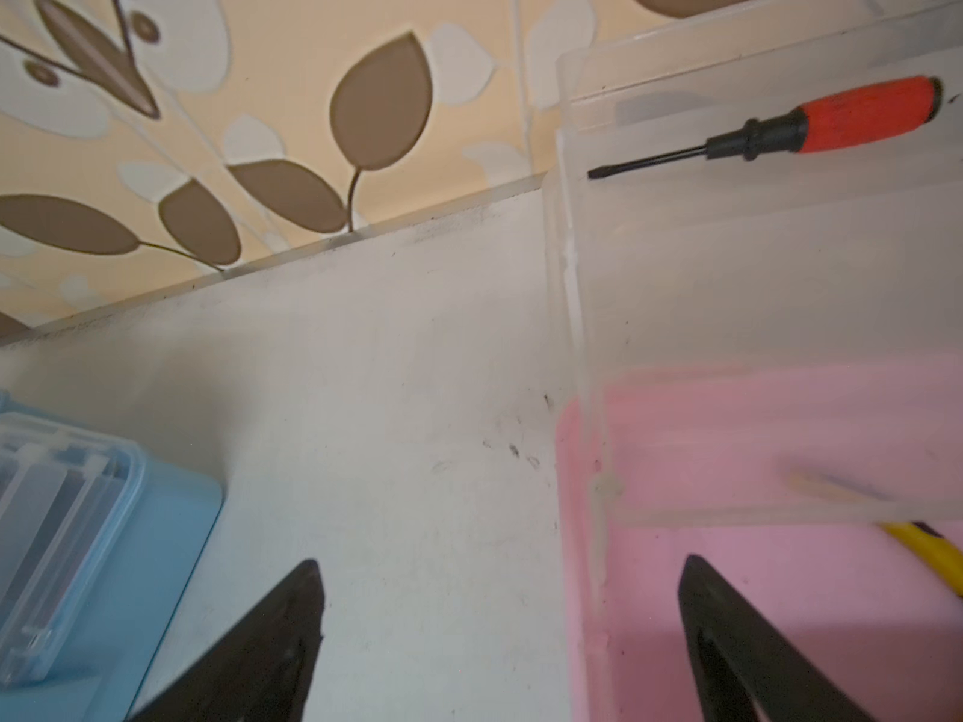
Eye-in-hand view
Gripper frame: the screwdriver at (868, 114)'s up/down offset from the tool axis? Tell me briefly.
Shift 9.8 centimeters up to line up.
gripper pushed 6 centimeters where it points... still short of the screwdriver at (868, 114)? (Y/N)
Y
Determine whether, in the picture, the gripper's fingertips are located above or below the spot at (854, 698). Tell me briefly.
The gripper's fingertips appear above the spot at (854, 698) in the picture.
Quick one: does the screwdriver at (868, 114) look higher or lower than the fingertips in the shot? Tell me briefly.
In the shot, the screwdriver at (868, 114) appears higher than the fingertips.
